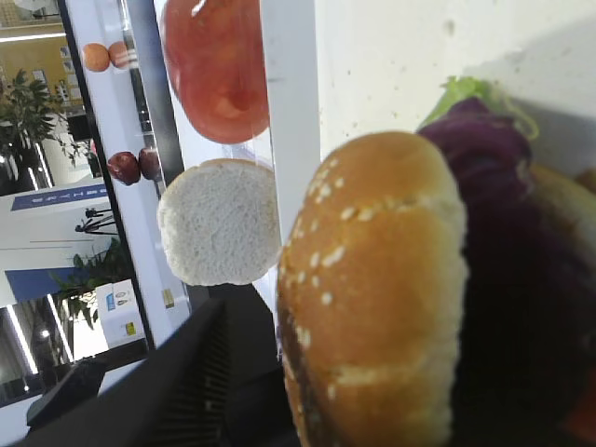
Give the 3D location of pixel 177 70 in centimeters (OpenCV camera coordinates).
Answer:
(-5.9, -6.7, 22.0)

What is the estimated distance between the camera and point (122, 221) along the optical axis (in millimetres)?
1439

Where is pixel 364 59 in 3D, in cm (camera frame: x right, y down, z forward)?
(2.5, -6.0, 18.2)

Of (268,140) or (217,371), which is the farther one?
(268,140)

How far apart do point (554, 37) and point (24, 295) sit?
168.42 inches

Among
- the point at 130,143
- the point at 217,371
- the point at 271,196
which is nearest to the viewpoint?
the point at 217,371

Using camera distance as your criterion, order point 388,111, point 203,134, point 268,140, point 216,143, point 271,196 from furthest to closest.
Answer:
point 216,143 > point 268,140 > point 271,196 > point 203,134 > point 388,111

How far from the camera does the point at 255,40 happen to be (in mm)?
233

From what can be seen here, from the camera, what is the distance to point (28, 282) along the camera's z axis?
11.974 ft

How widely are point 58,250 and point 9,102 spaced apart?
164.3cm

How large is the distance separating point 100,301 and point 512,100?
192.8 cm

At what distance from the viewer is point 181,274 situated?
275 millimetres

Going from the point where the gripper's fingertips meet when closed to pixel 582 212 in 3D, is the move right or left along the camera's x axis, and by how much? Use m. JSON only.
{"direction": "right", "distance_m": 0.061}

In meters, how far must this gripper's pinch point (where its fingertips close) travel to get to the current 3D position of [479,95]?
0.082

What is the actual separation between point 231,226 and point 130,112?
1163 millimetres

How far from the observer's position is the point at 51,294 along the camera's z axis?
368.2 centimetres

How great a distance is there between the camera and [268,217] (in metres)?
0.284

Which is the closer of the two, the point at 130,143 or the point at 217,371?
the point at 217,371

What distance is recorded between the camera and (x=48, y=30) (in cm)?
419.7

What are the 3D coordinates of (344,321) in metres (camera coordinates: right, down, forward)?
(0.006, 0.015, 0.061)

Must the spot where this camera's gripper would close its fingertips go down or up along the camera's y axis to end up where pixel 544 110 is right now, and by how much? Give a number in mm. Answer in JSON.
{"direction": "up", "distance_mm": 58}

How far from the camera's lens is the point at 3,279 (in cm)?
360.2

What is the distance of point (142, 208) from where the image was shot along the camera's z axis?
4.714 feet

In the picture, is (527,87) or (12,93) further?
(12,93)

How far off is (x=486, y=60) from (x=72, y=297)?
4.055 meters

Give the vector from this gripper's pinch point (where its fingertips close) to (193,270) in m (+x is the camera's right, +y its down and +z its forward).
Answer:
(-0.065, 0.004, 0.158)
